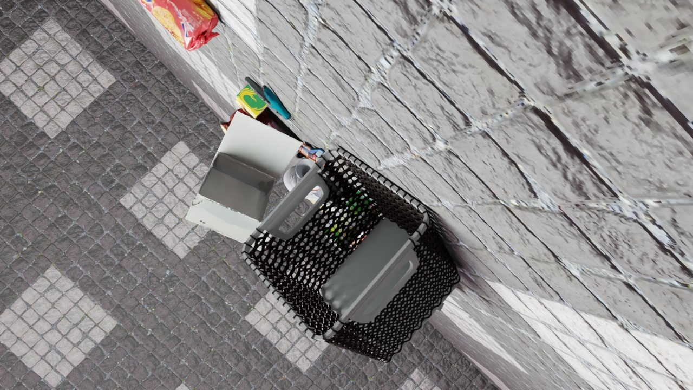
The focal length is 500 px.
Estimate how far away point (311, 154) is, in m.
1.102
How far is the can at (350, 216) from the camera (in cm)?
103.1
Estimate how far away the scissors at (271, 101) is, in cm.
96.9
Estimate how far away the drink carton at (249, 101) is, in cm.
109.8
